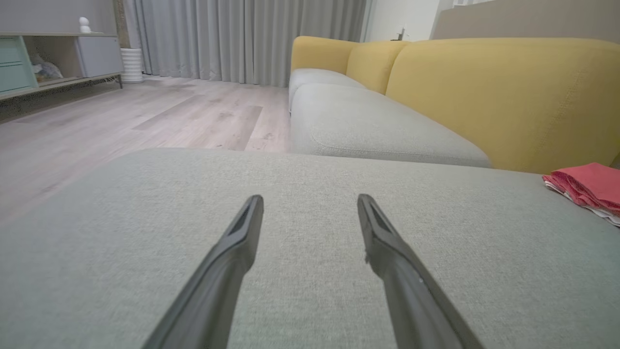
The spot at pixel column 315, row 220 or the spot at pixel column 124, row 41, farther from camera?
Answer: the spot at pixel column 124, row 41
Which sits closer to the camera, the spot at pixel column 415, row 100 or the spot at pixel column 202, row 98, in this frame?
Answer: the spot at pixel column 415, row 100
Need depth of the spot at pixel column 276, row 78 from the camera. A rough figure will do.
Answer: ~343 centimeters
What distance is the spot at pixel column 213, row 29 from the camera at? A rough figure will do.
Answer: ~306 centimeters
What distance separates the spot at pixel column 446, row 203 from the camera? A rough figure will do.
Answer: ~30 centimeters
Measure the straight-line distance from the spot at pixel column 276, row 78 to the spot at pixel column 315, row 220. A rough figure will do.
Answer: ~359 centimeters
